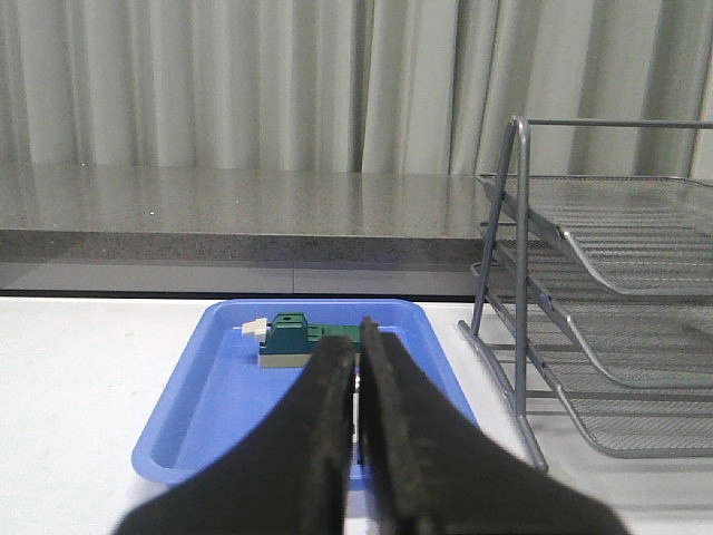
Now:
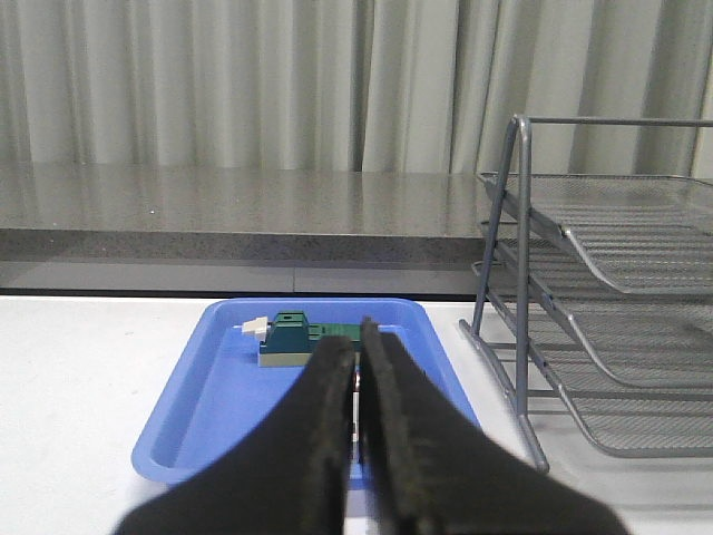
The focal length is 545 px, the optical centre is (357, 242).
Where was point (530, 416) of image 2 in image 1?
[529, 417]
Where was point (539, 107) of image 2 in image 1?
[539, 109]
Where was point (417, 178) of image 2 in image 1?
[416, 180]
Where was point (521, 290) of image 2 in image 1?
[520, 291]
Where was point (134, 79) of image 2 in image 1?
[134, 81]
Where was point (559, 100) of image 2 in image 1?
[559, 102]
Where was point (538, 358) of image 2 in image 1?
[537, 359]
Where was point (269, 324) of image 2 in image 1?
[268, 326]
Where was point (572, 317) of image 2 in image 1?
[570, 318]
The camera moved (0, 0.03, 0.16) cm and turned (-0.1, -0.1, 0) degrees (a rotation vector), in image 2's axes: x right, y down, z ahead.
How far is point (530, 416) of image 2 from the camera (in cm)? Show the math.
In image 1: (529, 417)
Lens distortion: small
Without the rotation = (529, 417) rotated by (0.1, 0.1, 0) degrees = (530, 416)
Disparity in x = 530 - 530 = 0 px, too small to triangulate
Depth by eye ≈ 50.9 cm
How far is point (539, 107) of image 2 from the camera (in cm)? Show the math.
In image 1: (539, 109)
Lens distortion: small
Without the rotation = (539, 109) rotated by (0.1, 0.1, 0) degrees = (540, 108)
Disparity in x = 540 - 539 = 1 px, too small to triangulate
Depth by eye ≈ 128.4 cm
